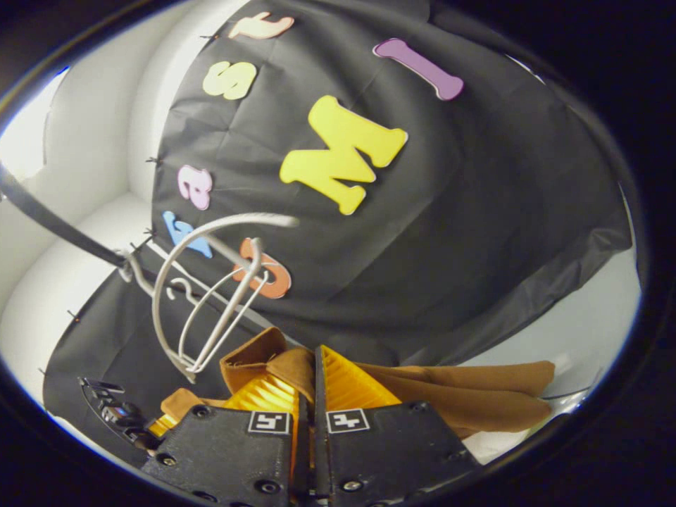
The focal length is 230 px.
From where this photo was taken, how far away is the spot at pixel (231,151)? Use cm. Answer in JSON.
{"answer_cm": 66.2}
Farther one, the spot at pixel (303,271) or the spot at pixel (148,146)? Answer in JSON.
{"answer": "spot at pixel (148,146)"}
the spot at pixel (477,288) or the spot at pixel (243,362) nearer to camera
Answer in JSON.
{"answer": "spot at pixel (243,362)"}
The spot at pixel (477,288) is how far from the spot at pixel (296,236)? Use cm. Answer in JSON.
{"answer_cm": 77.6}
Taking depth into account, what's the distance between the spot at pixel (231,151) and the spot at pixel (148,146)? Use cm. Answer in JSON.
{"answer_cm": 118.2}
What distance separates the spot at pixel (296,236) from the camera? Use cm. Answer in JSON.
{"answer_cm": 77.8}
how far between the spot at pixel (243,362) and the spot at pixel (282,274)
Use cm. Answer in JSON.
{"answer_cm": 79.7}
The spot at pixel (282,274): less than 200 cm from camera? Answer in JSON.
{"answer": true}
